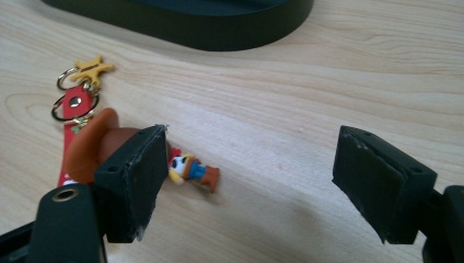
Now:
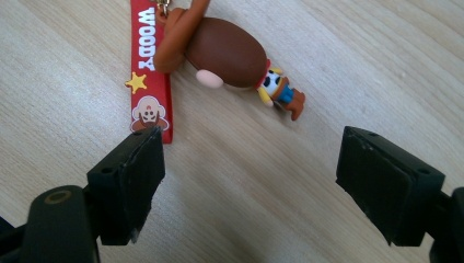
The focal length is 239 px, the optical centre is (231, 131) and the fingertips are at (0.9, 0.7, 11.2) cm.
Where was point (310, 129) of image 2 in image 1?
[237, 199]
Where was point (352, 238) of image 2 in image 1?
out of view
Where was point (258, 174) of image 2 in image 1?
out of view
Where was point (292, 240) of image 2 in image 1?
out of view
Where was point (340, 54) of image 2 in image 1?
[243, 130]
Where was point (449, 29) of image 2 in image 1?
[318, 90]
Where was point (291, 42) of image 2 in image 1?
[199, 133]
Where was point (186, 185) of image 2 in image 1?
out of view
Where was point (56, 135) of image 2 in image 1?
out of view
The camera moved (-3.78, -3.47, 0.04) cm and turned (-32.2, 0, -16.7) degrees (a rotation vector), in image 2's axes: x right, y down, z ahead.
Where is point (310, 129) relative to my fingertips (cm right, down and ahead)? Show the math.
Match in image 1: (237, 199)
Lens distortion: small
Without the rotation = (237, 199) rotated by (32.2, 0, 16.7) degrees = (237, 62)
Shift in x = 237 - 310 = -73 px
Pixels from centre = 237 - 231 = 6 px
Depth = (focal length · move right - pixels from centre · move ahead) / shift = (239 · (-3.78) - 6 · 0.04) / (-73) = (-903.42 - 0.24) / (-73) = -903.66 / (-73) = 12.4 cm
Right of the camera = (x - centre x) · depth / focal length = (310 - 231) · 12.4 / 239 = 4.1 cm
Down from the camera = (y - centre y) · depth / focal length = (129 - 131) · 12.4 / 239 = -0.1 cm
Offset = (right, down, depth) - fingertips = (4.1, -0.1, 12.4) - (0.9, 0.7, 11.2) = (3.2, -0.8, 1.2) cm
Would closing now pinch that exact spot? maybe
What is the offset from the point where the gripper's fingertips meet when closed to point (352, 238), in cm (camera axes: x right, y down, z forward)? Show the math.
Match in image 1: out of view, so can't triangulate
Depth by eye ≈ 12.6 cm
Right of the camera = (x - centre x) · depth / focal length = (352 - 231) · 12.6 / 239 = 6.4 cm
Down from the camera = (y - centre y) · depth / focal length = (238 - 131) · 12.6 / 239 = 5.6 cm
Offset = (right, down, depth) - fingertips = (6.4, 5.6, 12.6) - (0.9, 0.7, 11.2) = (5.5, 4.9, 1.4) cm
Would closing now pinch that exact spot? no
